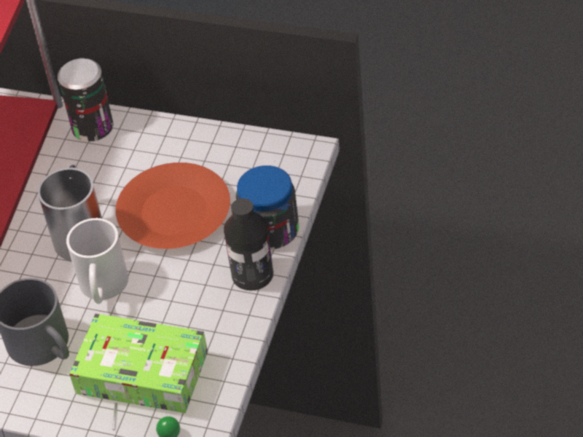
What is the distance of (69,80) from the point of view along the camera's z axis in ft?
7.68

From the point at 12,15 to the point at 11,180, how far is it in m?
0.26

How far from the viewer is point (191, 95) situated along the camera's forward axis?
2.54 meters

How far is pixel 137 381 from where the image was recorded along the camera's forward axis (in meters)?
2.06

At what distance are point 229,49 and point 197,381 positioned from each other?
0.58 m

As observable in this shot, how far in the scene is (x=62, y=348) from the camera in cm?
209.3

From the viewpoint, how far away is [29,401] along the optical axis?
2109mm

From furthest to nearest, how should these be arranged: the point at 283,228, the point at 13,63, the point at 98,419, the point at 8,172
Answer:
the point at 13,63 > the point at 8,172 > the point at 283,228 > the point at 98,419

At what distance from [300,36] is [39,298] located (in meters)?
0.57

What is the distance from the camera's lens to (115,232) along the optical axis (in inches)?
85.43

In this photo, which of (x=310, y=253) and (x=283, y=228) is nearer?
(x=283, y=228)

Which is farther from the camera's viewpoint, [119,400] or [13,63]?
[13,63]

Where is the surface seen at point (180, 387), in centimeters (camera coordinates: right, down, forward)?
(-14.6, 22.2, 204.6)

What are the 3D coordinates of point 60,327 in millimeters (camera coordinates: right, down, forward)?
(-315, 149, 2134)

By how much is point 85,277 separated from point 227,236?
0.697ft

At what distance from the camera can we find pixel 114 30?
97.44 inches

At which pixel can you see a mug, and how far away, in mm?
[98,258], 2148 mm

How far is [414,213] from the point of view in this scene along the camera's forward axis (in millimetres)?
3502
